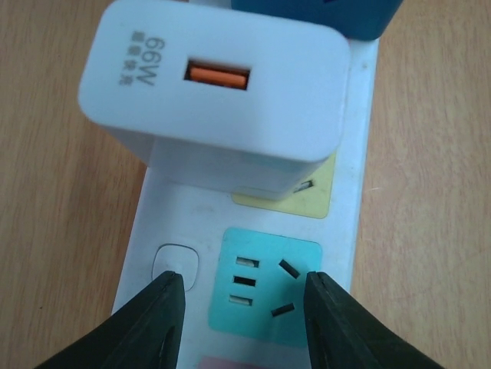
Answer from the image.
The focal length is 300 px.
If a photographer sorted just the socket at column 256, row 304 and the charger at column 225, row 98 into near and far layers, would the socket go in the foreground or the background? the background
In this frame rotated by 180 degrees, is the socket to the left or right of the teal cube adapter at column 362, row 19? right
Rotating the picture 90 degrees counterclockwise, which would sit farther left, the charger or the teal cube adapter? the teal cube adapter
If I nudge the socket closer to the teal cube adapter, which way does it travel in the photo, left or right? right
